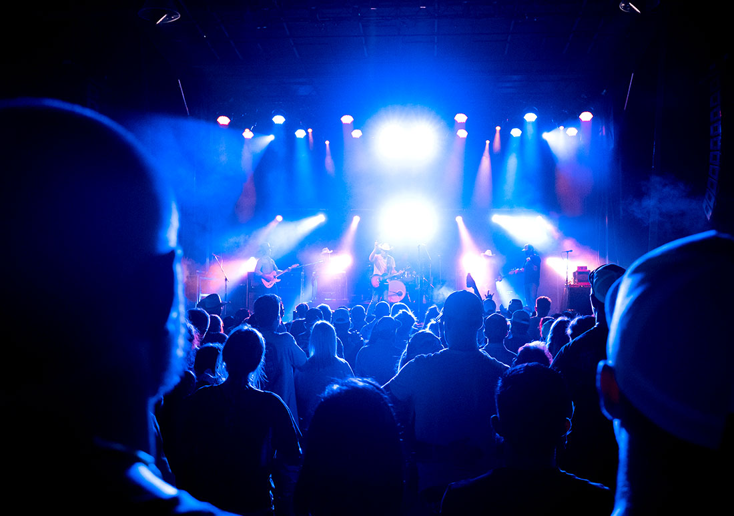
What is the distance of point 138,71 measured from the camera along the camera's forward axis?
10375mm

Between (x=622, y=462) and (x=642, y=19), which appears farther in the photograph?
(x=642, y=19)

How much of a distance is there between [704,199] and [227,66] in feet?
34.9

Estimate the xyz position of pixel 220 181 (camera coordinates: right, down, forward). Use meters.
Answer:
(-4.37, -2.29, 14.47)

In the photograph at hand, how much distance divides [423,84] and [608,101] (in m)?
4.67

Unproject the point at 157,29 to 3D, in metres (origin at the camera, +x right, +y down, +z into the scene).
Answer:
(-4.50, -4.92, 10.42)

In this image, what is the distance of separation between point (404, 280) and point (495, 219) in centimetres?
475

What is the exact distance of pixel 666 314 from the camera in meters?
0.73

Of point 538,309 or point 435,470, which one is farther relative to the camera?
point 538,309

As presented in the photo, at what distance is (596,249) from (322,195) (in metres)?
9.38

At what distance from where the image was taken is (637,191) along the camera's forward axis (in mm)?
10328

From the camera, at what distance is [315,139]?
52.7 ft

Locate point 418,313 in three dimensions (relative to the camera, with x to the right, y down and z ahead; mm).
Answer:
(1657, 1774, 15523)

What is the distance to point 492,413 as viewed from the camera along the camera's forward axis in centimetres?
293

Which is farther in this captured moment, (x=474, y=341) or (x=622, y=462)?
(x=474, y=341)

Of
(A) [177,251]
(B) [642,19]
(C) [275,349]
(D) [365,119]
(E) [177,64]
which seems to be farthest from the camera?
(D) [365,119]

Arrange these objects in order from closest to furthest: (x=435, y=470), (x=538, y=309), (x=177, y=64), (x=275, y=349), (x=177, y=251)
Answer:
1. (x=177, y=251)
2. (x=435, y=470)
3. (x=275, y=349)
4. (x=538, y=309)
5. (x=177, y=64)

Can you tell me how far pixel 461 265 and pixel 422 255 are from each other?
6.65 feet

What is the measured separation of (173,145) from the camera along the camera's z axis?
470 inches

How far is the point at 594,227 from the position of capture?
44.0ft

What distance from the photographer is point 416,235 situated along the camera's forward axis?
18.8m

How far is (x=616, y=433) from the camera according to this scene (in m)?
0.91

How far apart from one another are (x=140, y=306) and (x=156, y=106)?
11897 millimetres
